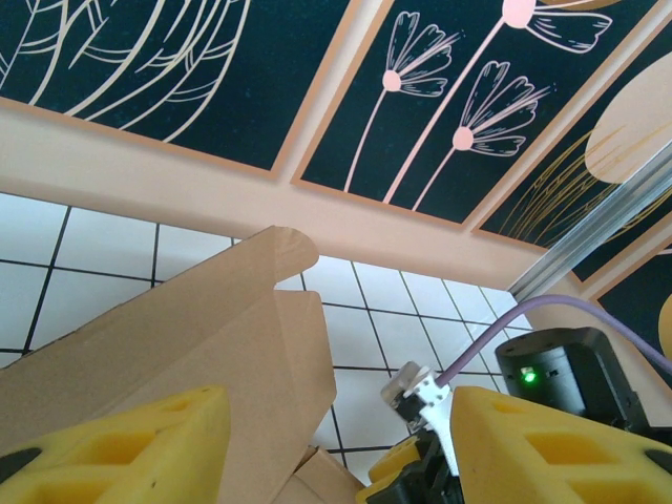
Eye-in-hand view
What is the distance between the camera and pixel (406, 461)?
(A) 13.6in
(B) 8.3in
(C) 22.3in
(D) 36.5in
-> A
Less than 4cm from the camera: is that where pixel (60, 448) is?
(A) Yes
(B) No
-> B
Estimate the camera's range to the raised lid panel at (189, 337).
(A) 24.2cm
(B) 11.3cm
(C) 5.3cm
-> A
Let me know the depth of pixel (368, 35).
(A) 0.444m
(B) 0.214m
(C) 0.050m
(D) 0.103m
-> A
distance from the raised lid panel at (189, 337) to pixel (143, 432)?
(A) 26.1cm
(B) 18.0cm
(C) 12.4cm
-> B
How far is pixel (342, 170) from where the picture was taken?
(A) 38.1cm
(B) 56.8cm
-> B
